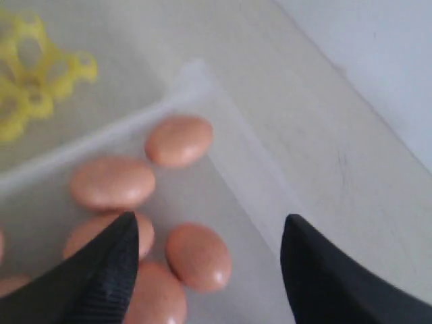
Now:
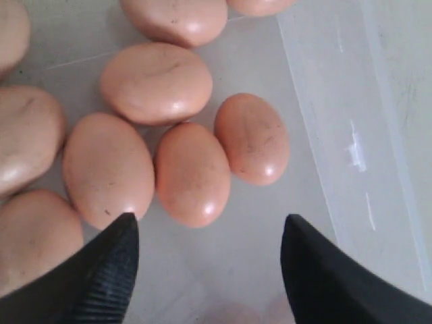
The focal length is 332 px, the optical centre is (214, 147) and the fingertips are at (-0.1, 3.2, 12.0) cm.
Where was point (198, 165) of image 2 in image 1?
[153, 299]
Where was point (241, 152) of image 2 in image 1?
[190, 272]
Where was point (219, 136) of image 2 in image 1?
[170, 264]
